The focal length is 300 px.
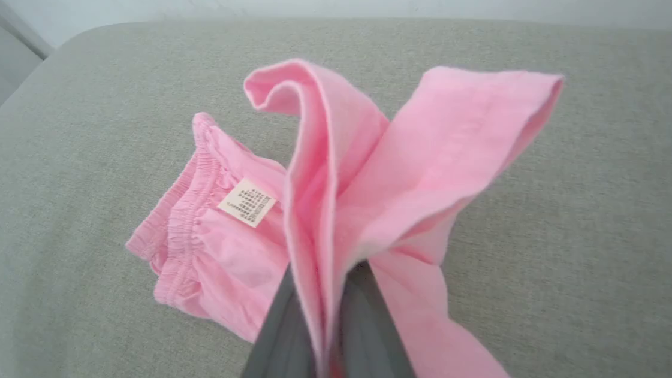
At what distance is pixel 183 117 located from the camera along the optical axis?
0.34 metres

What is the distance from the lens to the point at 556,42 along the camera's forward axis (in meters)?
0.30

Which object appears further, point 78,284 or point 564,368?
point 78,284

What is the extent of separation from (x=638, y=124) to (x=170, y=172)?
412mm

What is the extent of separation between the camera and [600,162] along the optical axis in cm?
21.3

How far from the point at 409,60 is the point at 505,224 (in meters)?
0.19

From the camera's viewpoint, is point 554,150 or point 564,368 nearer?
point 564,368

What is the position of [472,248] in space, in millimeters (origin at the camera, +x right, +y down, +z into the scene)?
(91, 39, 195)

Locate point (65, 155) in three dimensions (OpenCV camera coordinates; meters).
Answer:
(-0.336, -0.042, 0.356)

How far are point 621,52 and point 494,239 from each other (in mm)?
251

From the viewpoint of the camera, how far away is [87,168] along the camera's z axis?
33.3 centimetres

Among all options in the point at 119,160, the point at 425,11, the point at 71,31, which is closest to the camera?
the point at 119,160

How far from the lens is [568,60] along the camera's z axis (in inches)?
11.25

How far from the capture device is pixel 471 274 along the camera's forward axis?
186 millimetres

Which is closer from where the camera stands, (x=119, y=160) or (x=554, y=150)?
(x=554, y=150)

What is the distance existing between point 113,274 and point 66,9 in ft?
2.31

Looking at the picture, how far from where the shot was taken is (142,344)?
208 millimetres

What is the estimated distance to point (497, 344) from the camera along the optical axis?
0.16 metres

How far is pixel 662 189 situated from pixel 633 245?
2.13 inches

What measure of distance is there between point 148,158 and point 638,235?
0.42m

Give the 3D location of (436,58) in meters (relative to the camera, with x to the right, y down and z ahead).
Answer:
(0.100, -0.130, 0.304)

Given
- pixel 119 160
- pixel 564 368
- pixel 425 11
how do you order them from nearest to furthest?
pixel 564 368, pixel 119 160, pixel 425 11

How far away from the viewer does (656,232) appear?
17.7cm
